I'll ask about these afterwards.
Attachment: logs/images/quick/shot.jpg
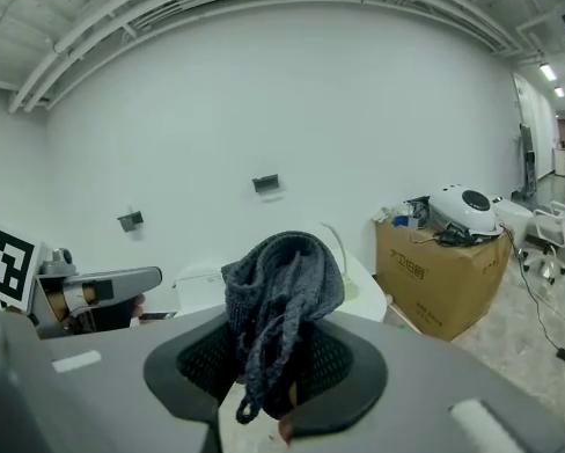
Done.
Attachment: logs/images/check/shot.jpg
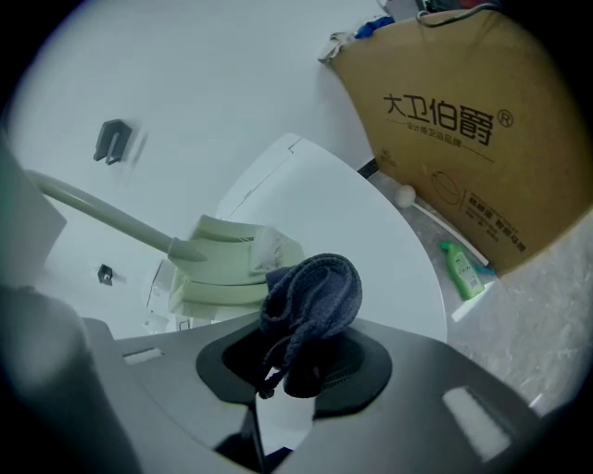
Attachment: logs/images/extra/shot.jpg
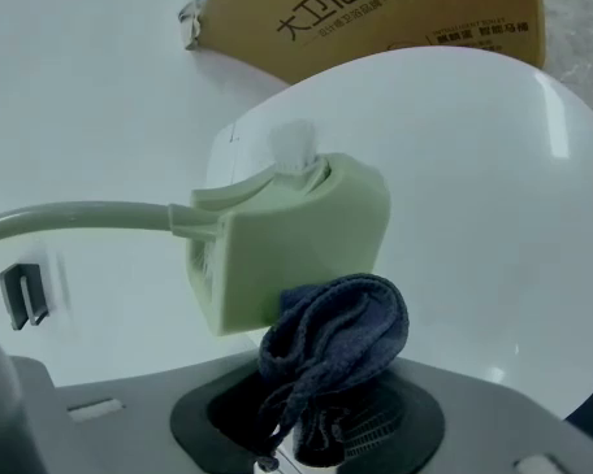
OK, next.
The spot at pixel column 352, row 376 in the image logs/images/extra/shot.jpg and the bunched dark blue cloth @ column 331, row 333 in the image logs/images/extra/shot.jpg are 0.021 metres apart.
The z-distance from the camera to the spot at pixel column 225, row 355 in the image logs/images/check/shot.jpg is 0.049 metres.
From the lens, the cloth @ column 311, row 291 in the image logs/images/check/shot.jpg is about 0.085 metres away.
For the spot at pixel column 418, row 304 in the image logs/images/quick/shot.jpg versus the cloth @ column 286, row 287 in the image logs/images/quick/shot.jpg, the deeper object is the spot at pixel column 418, row 304 in the image logs/images/quick/shot.jpg.
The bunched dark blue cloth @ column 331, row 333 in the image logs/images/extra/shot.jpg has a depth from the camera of 0.079 metres.
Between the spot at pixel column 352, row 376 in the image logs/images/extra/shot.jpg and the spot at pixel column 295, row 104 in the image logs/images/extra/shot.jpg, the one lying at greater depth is the spot at pixel column 295, row 104 in the image logs/images/extra/shot.jpg.
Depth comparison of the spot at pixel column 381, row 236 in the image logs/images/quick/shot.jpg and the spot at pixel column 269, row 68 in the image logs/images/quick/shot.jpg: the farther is the spot at pixel column 381, row 236 in the image logs/images/quick/shot.jpg.
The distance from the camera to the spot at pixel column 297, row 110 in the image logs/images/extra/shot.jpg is 0.236 metres.
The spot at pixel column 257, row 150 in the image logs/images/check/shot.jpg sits 0.539 metres from the camera.
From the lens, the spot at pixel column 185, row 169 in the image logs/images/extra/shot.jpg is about 0.581 metres away.
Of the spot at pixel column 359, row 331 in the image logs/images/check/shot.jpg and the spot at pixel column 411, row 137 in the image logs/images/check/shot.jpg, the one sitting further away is the spot at pixel column 411, row 137 in the image logs/images/check/shot.jpg.
